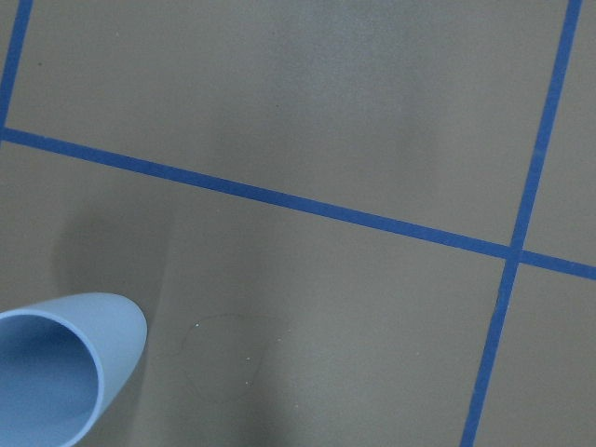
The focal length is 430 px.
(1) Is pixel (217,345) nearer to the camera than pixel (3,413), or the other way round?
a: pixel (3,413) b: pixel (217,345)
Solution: a
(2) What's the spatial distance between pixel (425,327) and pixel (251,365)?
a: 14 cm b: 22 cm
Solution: a
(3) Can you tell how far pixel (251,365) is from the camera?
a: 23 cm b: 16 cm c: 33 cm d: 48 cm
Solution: c
